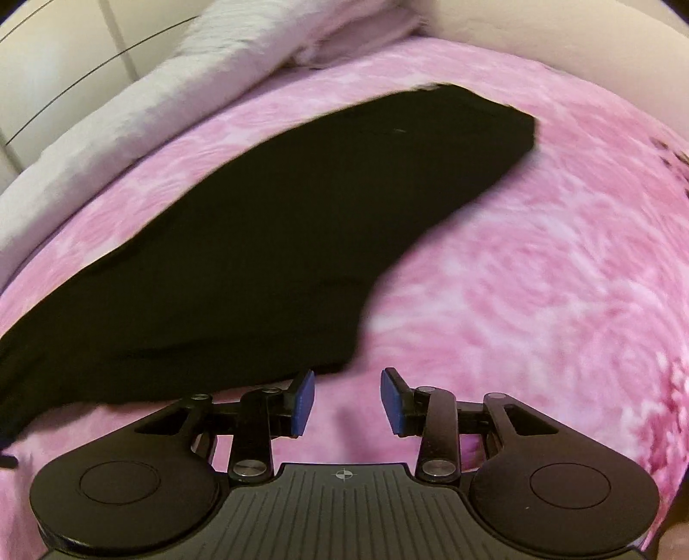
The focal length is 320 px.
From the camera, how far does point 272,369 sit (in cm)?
18.3

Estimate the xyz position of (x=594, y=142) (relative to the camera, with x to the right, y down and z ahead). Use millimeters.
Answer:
(361, -219, 305)

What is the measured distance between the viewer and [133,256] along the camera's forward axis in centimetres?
30.1

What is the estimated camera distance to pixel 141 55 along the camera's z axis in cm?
119.5

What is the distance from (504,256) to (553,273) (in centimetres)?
4.3

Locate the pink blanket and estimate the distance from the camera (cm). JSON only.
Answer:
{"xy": [537, 280], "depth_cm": 21.3}

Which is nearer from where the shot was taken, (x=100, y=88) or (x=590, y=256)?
(x=590, y=256)

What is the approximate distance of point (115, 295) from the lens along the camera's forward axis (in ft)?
0.912

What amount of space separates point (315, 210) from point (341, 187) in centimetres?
3.4

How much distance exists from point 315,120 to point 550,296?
12.41 inches

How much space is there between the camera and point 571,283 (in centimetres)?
20.5

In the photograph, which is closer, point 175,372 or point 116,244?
point 175,372

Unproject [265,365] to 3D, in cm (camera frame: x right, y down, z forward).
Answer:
(-4.3, 4.0, 18.5)

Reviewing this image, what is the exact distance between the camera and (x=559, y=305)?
0.198 m

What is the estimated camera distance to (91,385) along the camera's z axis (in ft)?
0.720

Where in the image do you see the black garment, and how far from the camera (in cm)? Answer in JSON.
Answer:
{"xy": [301, 240], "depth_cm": 26.3}

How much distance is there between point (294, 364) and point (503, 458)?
15.0 centimetres

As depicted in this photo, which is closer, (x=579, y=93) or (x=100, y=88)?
(x=579, y=93)

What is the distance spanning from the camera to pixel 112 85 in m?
1.205
